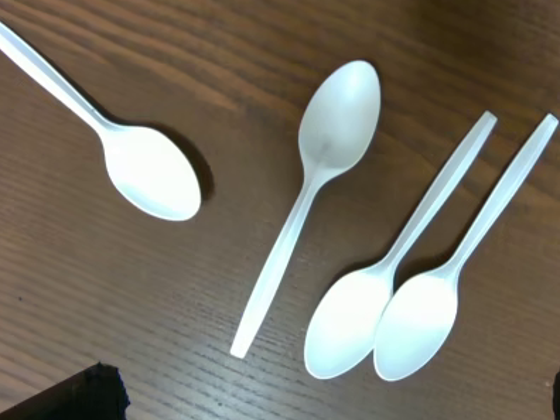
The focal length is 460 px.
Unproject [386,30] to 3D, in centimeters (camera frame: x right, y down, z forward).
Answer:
(5.9, -9.8, 24.9)

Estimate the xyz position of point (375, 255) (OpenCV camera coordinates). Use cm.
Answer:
(5.2, 2.5, 24.4)

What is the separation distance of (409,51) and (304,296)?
0.475ft

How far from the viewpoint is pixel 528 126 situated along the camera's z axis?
23.9 cm

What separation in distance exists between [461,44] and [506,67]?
28 mm

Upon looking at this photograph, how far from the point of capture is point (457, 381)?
23.6 centimetres

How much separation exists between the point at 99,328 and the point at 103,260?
3.7 cm

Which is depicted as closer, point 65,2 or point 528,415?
point 528,415

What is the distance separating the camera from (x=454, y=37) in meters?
0.245

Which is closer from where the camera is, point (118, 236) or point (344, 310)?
point (344, 310)

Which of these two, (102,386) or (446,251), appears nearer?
(102,386)

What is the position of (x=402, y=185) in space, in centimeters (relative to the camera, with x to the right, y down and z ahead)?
(6.7, -1.3, 24.4)

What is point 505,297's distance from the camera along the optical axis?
0.236 metres

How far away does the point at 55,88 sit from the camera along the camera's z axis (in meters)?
0.262

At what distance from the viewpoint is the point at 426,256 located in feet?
0.791

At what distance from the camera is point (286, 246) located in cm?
24.8

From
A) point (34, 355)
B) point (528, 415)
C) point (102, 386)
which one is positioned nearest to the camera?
point (102, 386)

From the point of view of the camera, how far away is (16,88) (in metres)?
0.268

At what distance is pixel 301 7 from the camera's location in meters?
0.254

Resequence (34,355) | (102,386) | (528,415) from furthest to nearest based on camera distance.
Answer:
1. (34,355)
2. (528,415)
3. (102,386)

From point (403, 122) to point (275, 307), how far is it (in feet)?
0.401

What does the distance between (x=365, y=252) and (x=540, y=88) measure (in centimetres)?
13.2

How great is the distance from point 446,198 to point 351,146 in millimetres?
59
